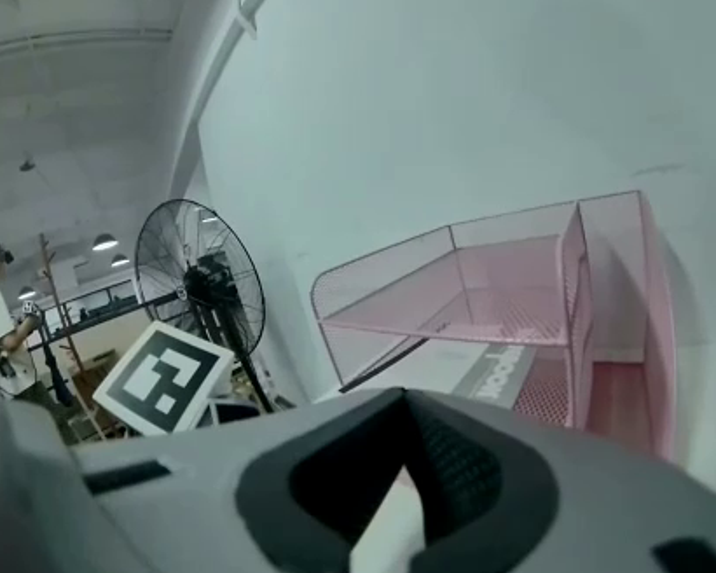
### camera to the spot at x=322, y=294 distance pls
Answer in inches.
The spot at x=322, y=294 sits about 10.9 inches away.

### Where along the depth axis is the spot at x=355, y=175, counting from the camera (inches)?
Its depth is about 26.0 inches.

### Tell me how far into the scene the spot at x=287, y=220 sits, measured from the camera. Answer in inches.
I'd say 38.9 inches.

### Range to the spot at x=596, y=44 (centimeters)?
That's 19.8 centimeters.

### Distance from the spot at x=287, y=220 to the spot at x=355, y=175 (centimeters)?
It comes to 41.9 centimeters.

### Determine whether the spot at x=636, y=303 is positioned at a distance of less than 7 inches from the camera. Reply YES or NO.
NO

